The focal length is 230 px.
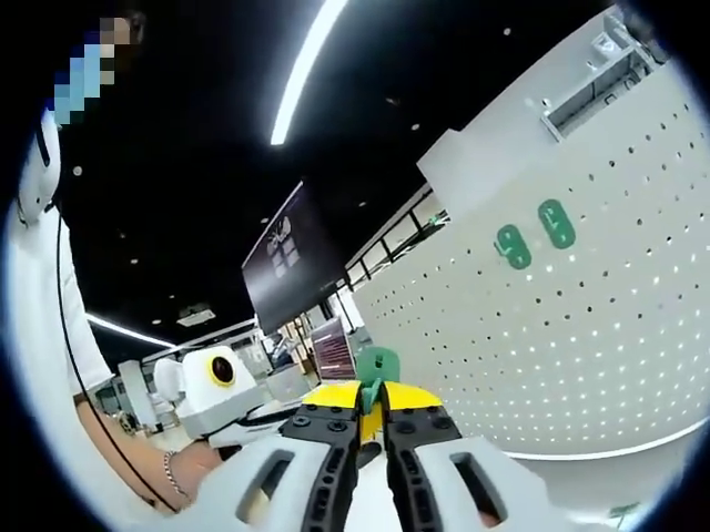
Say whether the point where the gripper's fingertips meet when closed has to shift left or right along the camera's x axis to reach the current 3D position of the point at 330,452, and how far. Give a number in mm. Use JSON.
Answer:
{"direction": "left", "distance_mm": 22}

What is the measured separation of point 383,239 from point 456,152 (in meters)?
2.47

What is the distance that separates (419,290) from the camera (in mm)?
321

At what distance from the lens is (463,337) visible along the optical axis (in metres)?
0.28

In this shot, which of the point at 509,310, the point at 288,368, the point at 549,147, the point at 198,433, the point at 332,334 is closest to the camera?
the point at 198,433

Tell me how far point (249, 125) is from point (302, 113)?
1.710ft

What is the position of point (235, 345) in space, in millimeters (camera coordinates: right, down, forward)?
(-3216, 1767, 4857)

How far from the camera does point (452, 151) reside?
2.51 meters

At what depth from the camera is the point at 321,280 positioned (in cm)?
67.6

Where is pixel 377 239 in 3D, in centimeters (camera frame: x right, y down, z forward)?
(19.0, -65.5, 469.2)

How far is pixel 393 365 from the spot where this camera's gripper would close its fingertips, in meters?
0.009

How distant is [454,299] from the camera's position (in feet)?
0.90

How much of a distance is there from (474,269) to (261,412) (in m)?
0.26

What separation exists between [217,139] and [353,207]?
2.34 m

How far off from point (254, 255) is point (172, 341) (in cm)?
616.5

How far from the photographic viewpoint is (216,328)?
5011mm

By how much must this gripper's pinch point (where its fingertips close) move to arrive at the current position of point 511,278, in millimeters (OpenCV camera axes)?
(134, -49, 78)

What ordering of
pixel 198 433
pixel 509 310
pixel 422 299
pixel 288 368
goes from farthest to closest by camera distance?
pixel 288 368 → pixel 422 299 → pixel 509 310 → pixel 198 433

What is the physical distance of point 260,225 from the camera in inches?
116.77

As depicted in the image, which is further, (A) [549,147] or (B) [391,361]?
(A) [549,147]

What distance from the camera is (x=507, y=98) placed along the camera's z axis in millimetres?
1724

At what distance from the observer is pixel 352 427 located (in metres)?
0.07

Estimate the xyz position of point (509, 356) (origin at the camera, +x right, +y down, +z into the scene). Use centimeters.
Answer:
(16.4, 9.7, 22.5)

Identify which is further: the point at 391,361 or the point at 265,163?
the point at 265,163

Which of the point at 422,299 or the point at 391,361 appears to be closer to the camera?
the point at 391,361

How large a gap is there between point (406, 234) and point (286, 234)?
3642 millimetres

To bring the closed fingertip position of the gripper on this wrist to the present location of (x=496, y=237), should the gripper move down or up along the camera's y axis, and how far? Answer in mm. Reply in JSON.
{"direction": "up", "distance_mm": 90}
